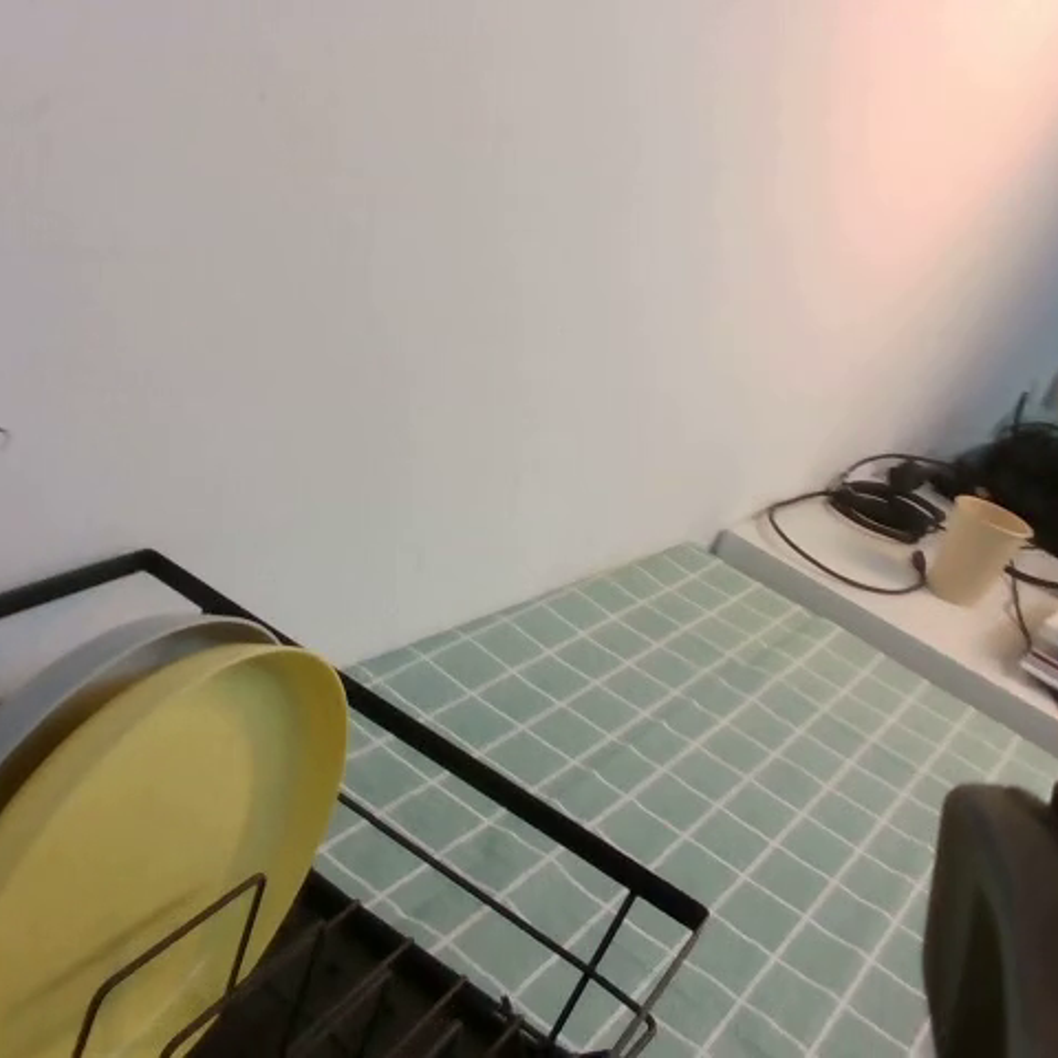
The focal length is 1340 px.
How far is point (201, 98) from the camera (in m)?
0.503
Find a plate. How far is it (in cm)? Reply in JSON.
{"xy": [128, 860], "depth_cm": 42.7}
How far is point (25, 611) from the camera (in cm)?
56.3
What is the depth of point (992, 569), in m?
1.154
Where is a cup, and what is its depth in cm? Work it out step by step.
Location: (973, 545)
Endpoints: (948, 600), (999, 508)
Size in the image = sqrt((999 - 948)^2 + (600 - 508)^2) = 105 px
Actual size: about 9.3 cm
Depth = focal length * actual size / size in the image = 1340 * 9.3 / 105 = 118.7 cm
